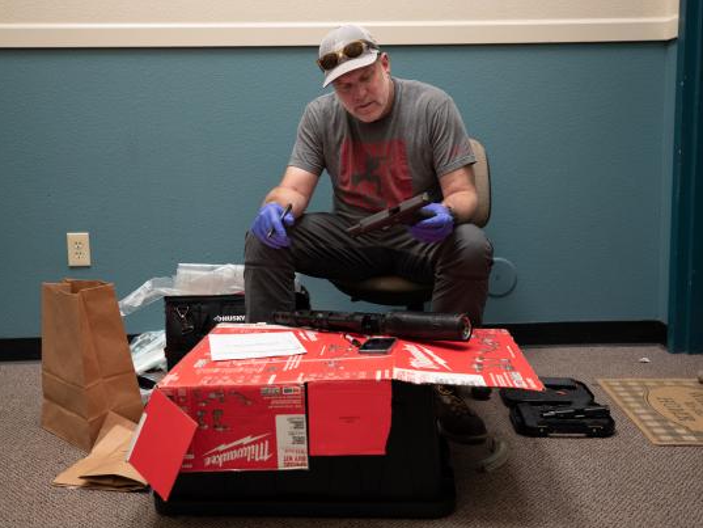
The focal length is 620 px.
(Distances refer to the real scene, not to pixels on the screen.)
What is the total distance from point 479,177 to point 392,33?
1.93ft

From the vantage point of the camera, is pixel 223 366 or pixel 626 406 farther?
pixel 626 406

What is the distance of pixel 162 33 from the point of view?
1.90 metres

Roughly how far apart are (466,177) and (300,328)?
60 cm

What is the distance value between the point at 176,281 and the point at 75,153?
530 mm

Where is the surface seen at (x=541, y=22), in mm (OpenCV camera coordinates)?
(595, -755, 1919)

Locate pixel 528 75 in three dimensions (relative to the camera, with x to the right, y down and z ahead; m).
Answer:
(0.56, -0.60, 1.95)

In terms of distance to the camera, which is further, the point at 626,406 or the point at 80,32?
the point at 80,32

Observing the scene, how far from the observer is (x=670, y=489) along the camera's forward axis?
1.14 meters

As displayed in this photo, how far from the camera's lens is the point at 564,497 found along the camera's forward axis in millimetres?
1130

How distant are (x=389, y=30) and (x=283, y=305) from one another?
0.95 m

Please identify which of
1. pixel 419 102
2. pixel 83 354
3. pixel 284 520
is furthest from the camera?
pixel 419 102

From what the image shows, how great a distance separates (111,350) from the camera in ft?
4.49

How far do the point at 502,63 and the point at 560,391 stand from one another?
1.03 metres

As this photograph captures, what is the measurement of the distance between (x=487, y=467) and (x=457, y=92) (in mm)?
1197

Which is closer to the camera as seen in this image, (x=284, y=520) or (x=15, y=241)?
(x=284, y=520)

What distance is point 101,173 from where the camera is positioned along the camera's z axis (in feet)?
6.50

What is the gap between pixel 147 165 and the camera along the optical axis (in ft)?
6.51

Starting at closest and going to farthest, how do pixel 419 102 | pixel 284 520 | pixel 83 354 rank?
1. pixel 284 520
2. pixel 83 354
3. pixel 419 102

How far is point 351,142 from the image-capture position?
1664mm

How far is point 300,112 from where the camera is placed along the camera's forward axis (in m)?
1.97

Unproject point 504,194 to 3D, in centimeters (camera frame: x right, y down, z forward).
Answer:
(50, -23, 201)

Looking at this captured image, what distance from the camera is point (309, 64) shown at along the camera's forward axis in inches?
76.5
